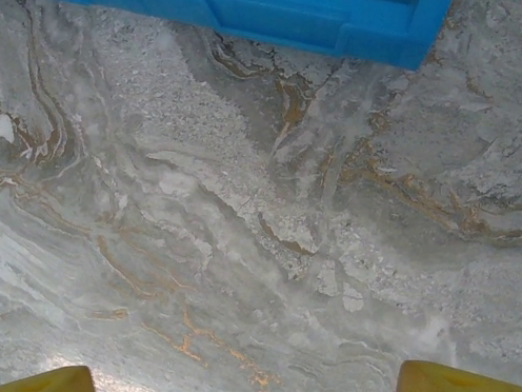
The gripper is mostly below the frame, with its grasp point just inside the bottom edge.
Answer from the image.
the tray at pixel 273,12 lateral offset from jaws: Right: 1.4 cm.
